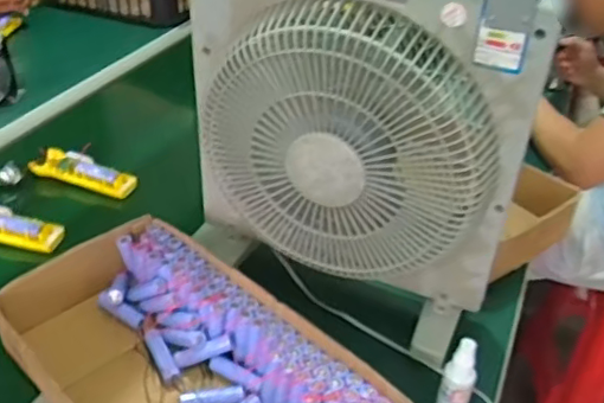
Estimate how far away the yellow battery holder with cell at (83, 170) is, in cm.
101.3
